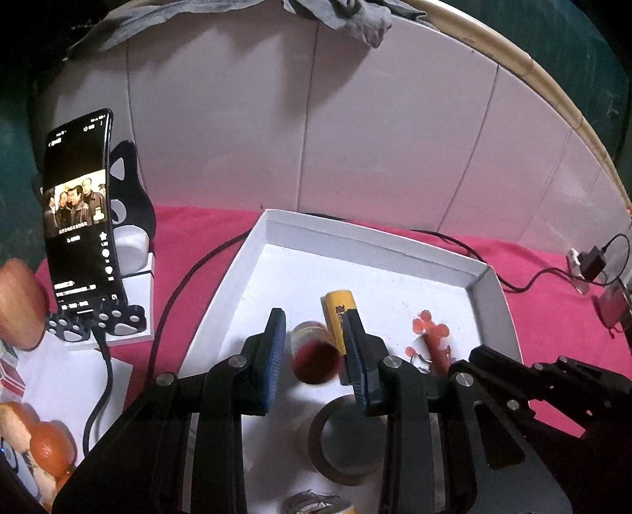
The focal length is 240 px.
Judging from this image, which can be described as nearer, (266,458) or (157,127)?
(266,458)

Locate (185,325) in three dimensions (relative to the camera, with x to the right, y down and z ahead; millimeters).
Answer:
(-102, 53, 172)

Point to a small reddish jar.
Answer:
(316,356)

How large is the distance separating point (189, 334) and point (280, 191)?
175 millimetres

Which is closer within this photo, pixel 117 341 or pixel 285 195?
pixel 117 341

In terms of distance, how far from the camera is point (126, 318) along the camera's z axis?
130mm

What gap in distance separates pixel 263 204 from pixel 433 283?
0.209 metres

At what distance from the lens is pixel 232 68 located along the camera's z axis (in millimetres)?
163

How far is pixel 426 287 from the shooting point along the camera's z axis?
0.232 metres

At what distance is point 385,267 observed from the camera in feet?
0.783

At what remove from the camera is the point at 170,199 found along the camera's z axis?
25.7cm

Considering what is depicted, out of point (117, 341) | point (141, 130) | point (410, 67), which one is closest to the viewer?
point (117, 341)

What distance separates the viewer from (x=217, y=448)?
4.3 cm

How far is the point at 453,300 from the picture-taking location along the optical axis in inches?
8.90

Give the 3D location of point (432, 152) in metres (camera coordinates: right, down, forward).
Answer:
(0.132, -0.117, 0.226)

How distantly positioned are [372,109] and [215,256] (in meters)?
0.209

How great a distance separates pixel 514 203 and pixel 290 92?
1.122 ft

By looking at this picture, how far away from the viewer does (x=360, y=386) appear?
7.3 cm
